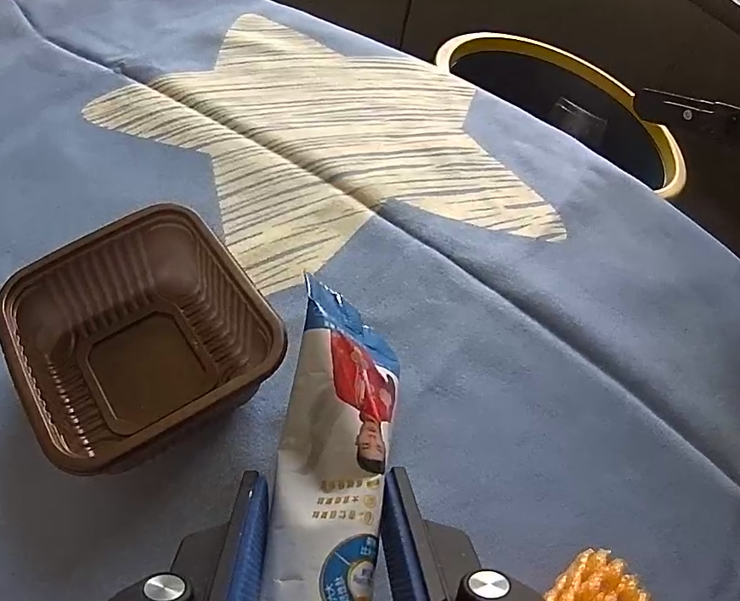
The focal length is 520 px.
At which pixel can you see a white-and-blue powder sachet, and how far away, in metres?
(333, 482), 0.100 metres

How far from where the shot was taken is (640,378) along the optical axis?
18.3cm

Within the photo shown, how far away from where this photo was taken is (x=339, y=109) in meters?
0.244

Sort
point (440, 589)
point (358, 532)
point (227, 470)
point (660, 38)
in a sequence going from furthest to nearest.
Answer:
point (660, 38) → point (227, 470) → point (358, 532) → point (440, 589)

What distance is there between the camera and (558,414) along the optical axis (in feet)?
0.546

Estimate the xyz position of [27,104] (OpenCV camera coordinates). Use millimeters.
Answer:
(-173, -109, 217)

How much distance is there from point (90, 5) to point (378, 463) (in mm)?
352

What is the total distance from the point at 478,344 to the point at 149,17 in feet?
0.947

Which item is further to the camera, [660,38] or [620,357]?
[660,38]

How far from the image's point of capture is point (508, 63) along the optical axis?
0.465m

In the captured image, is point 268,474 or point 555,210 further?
point 555,210

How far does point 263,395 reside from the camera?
0.151 meters

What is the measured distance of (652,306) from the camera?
0.684 feet

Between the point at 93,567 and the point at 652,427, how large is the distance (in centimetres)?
19.1

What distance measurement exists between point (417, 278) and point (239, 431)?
8.4cm

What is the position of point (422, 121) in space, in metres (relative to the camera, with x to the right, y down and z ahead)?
(0.027, -0.090, 0.251)

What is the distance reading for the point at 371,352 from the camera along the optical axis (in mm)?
122

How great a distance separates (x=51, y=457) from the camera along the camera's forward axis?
10.2 centimetres
